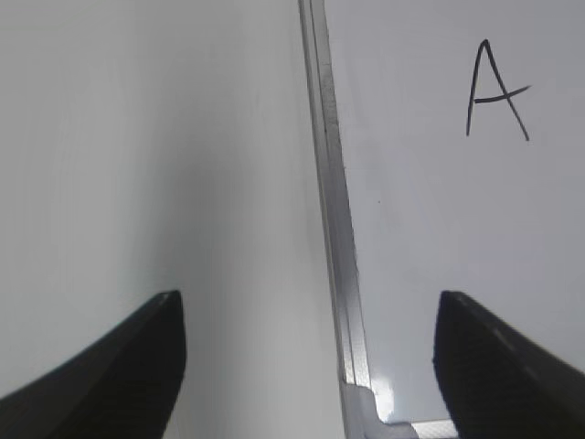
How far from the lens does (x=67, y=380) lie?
0.255ft

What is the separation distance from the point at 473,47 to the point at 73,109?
1.033ft

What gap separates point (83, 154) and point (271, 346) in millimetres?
203

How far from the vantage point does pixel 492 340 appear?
9.0 cm

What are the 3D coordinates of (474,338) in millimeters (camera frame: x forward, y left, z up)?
(94, -38, -28)

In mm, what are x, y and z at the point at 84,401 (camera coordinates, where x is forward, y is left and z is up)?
(71, 33, -31)

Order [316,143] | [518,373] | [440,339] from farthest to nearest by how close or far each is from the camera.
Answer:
1. [316,143]
2. [440,339]
3. [518,373]

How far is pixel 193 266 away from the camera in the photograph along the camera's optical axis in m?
0.328

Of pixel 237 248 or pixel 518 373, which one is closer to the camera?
pixel 518 373

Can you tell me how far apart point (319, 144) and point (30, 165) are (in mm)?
220

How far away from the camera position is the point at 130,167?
344 mm

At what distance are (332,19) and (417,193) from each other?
0.507ft

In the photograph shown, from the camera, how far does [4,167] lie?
0.345 m

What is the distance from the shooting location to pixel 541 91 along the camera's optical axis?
1.126 ft

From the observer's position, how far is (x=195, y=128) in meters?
0.350

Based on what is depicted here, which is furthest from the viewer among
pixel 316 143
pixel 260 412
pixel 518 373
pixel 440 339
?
pixel 316 143

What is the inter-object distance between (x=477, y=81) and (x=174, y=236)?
25.8cm

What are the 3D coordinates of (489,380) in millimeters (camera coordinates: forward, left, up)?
(89, -39, -34)

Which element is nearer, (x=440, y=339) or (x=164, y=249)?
(x=440, y=339)

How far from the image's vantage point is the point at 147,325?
97 millimetres

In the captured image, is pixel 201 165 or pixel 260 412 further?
pixel 201 165

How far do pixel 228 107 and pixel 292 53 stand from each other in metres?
0.067

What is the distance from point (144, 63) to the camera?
36.2 centimetres
